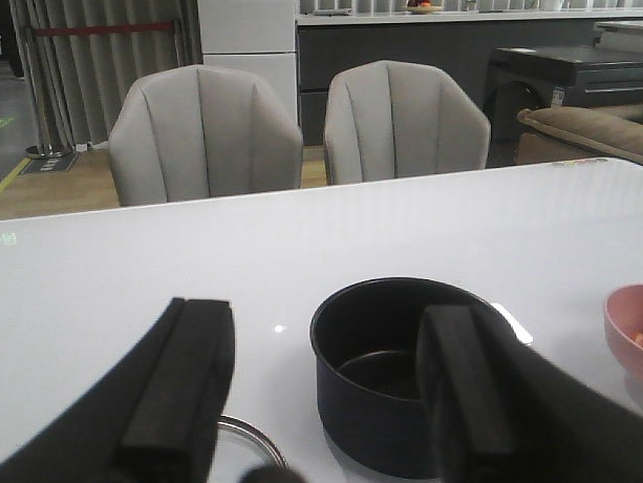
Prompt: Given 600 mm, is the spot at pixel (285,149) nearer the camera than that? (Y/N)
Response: N

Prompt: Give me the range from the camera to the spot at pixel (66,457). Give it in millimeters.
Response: 67 mm

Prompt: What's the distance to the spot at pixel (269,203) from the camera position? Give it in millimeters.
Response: 914 mm

